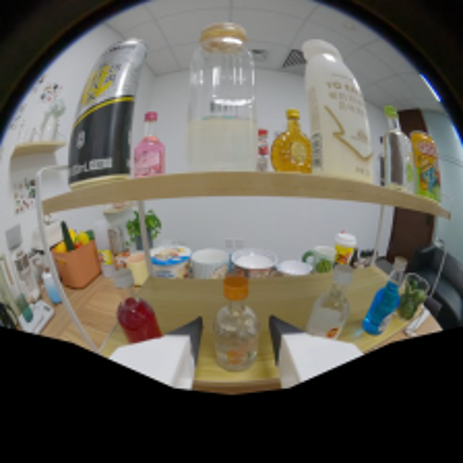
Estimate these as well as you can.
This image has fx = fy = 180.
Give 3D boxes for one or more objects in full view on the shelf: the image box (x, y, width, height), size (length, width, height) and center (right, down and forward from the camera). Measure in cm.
clear bottle with orange cap: [213, 275, 47, 97], [3.4, 2.2, 9.7], [0.5, 8.4, 12.7] cm

